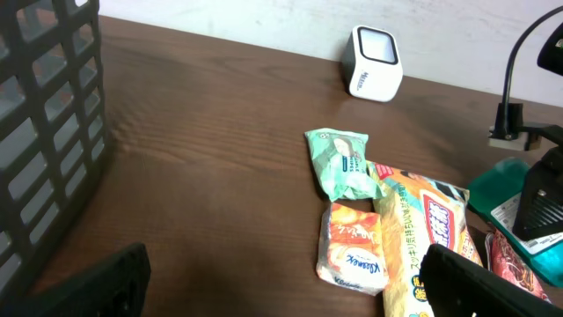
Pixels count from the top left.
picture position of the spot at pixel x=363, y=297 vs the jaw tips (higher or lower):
lower
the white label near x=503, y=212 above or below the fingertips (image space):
above
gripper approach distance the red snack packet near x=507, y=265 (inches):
5
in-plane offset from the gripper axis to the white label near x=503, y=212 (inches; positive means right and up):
[10, -5]
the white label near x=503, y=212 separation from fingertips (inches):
13
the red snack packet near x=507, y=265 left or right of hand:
right
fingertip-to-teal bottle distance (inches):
14
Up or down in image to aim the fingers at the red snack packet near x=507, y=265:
down
